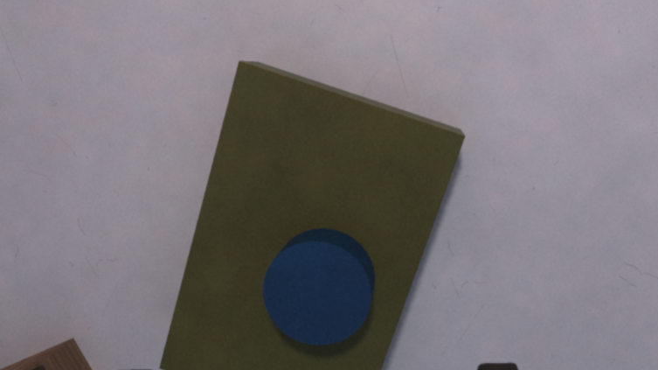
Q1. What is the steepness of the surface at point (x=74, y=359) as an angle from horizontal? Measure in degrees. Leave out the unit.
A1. 90

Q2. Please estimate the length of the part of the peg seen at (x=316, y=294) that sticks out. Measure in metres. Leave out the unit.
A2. 0.02

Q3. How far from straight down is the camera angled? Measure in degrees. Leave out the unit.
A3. 14

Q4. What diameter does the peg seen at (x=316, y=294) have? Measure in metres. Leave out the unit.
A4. 0.05

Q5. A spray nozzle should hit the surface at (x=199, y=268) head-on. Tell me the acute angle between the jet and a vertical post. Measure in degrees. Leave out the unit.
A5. 0

